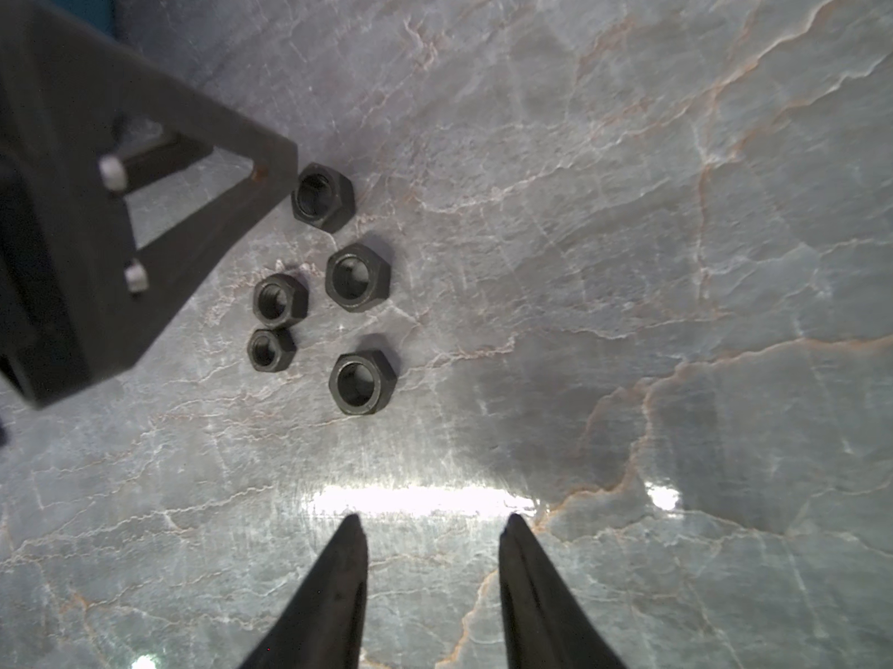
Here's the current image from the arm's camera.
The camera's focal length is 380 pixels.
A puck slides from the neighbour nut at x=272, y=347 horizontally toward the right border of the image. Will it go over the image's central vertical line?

yes

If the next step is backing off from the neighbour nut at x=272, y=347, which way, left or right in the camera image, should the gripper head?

right

